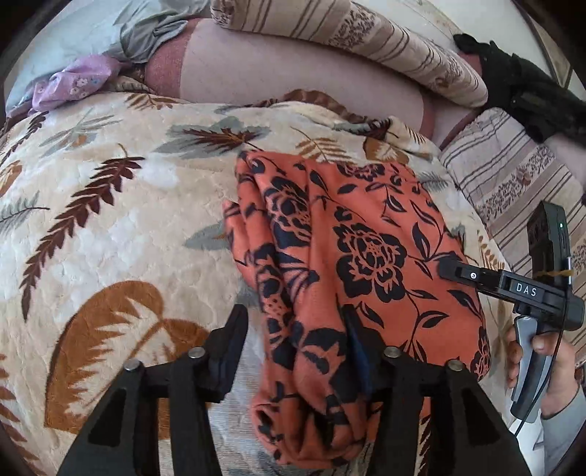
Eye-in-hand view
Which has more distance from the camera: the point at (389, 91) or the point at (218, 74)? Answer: point at (389, 91)
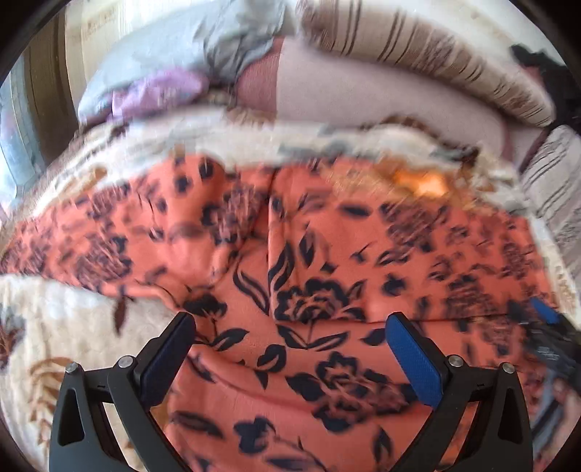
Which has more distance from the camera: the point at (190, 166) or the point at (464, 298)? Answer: point at (190, 166)
